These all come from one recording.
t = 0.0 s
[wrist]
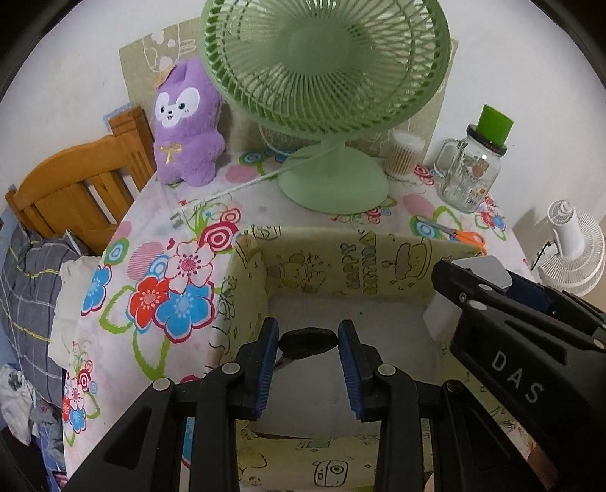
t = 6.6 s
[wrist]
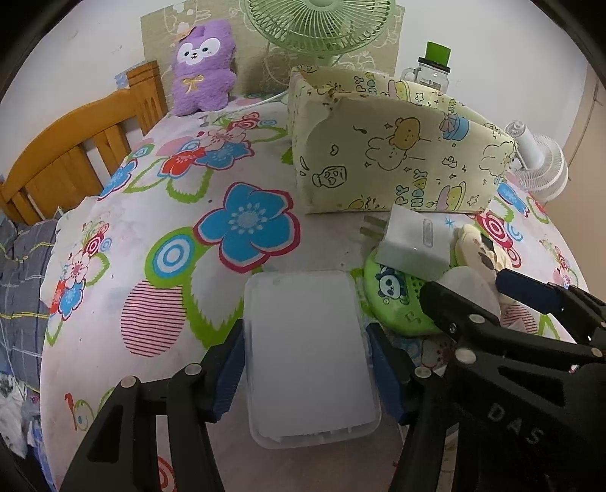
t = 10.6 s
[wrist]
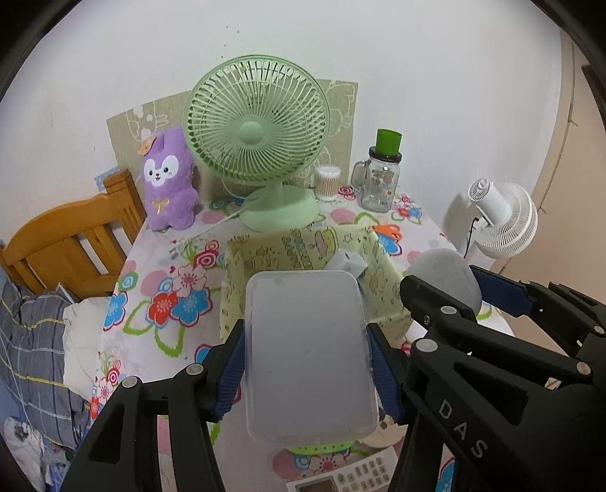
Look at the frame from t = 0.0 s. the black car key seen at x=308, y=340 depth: 4.4 inches.
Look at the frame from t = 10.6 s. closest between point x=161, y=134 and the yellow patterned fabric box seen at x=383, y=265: The yellow patterned fabric box seen at x=383, y=265.
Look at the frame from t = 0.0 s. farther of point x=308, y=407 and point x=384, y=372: Point x=308, y=407.
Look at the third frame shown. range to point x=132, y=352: 10.2 inches.
